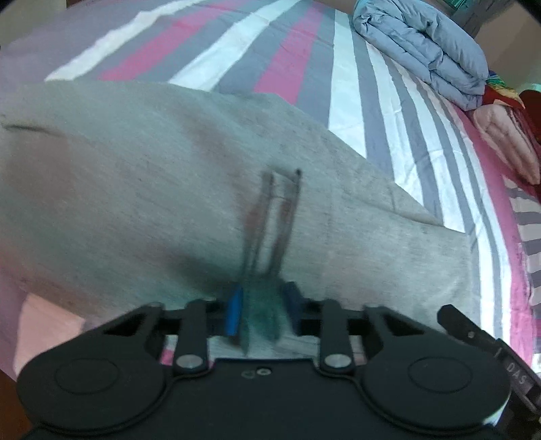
* **deeper object, the spot at (194,219) vs the striped bed sheet seen at (352,102):** The striped bed sheet seen at (352,102).
* **the spot at (437,210) distance from lens:** 0.303m.
* **3D dist the striped bed sheet seen at (352,102) to the grey pants seen at (169,176):** 0.311m.
* **the grey pants seen at (169,176) camera range:** 0.184m.
* **depth of the spot at (155,240):** 0.164m.
